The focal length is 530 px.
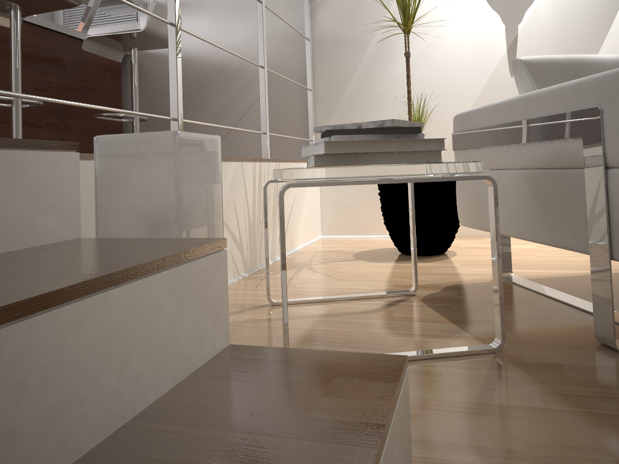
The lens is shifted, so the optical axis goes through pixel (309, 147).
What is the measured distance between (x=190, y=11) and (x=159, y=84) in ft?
1.67

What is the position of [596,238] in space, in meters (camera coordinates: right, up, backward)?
(0.60, -0.19, -1.12)

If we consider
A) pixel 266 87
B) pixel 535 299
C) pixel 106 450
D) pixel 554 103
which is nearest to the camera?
pixel 106 450

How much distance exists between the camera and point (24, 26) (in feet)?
8.79

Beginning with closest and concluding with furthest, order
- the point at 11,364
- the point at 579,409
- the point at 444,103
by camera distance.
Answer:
1. the point at 11,364
2. the point at 579,409
3. the point at 444,103

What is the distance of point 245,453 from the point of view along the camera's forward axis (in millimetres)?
458

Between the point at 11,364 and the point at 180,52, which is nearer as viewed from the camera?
the point at 11,364

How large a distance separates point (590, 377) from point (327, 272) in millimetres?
1154

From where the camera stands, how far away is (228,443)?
477mm

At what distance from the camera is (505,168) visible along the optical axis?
149cm

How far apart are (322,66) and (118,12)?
1.45 m

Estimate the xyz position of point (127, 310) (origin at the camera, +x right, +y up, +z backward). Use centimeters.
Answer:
(-18, -17, -53)

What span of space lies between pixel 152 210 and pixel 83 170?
0.99 ft

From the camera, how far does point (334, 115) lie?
309cm

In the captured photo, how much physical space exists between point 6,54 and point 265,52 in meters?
1.28

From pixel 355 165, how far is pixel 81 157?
0.62 metres

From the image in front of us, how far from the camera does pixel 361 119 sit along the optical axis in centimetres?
304

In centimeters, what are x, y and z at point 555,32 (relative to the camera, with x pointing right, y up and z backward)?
(129, 60, -276)

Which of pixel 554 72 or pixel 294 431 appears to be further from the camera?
pixel 554 72

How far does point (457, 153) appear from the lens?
5.89 ft

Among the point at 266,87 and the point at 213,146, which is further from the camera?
the point at 266,87

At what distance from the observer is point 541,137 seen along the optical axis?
1299 mm

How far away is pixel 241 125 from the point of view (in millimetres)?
3255
